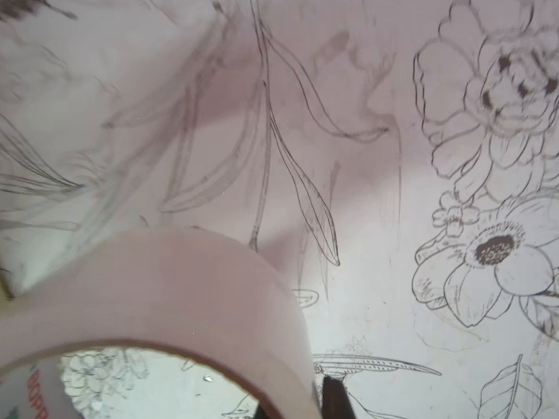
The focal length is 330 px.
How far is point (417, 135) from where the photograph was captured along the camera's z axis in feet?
0.543

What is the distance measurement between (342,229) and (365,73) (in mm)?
75

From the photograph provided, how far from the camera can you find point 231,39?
0.527ft

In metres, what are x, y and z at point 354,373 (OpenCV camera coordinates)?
(0.043, 0.087, 0.182)

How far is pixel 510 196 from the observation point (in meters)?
0.169

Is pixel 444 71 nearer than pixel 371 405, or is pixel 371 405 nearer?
pixel 444 71

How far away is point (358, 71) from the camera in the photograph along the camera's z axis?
0.162 meters

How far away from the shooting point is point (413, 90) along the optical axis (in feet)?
0.534

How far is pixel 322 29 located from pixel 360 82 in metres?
0.029

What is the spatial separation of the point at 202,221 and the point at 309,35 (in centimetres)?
10.1

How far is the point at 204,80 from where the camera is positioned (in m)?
0.163

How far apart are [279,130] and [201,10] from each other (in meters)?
0.062

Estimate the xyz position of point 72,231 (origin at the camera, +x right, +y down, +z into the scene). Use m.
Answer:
(-0.102, 0.010, 0.172)

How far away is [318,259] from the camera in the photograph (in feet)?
0.571

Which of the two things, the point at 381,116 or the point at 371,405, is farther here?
the point at 371,405

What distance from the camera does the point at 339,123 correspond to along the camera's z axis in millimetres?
165

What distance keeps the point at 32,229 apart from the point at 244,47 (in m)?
0.133

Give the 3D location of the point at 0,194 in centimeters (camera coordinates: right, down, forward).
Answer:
(-13.3, -0.7, 17.0)

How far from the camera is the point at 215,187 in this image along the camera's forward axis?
0.169 meters

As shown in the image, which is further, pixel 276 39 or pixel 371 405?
pixel 371 405

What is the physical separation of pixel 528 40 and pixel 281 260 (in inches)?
6.54
